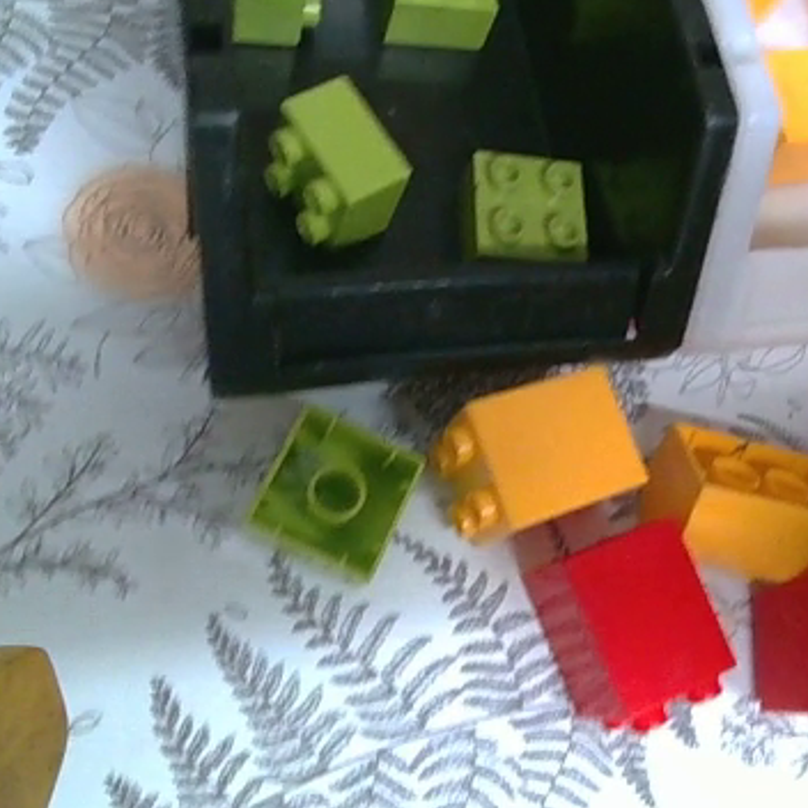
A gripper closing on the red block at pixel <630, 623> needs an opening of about 4.0cm.
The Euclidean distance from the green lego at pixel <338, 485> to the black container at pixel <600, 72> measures 13.2cm.
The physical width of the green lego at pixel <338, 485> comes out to 3.1cm.
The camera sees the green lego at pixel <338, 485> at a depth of 21.1cm.
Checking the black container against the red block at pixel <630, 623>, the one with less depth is the red block.
